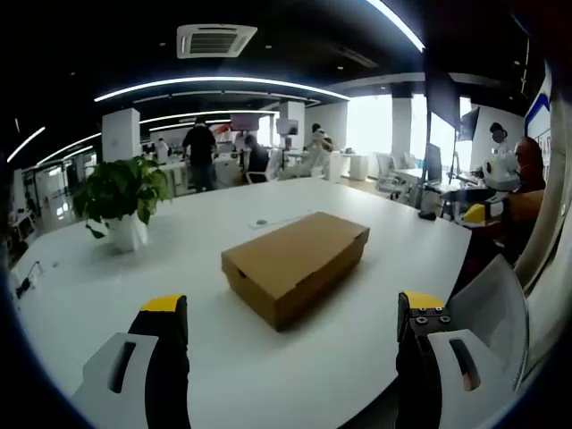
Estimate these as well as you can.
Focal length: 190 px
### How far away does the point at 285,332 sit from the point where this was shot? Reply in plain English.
0.26 m or so.

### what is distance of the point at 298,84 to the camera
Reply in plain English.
Maybe 4.05 m.

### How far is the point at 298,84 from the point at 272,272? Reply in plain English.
5.07 m

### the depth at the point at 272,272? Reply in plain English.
It's 0.28 m away.

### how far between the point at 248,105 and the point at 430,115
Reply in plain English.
Roughly 6.69 m.

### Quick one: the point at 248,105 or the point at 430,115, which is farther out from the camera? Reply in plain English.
Probably the point at 248,105.

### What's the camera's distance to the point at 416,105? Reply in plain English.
Looks like 3.57 m.

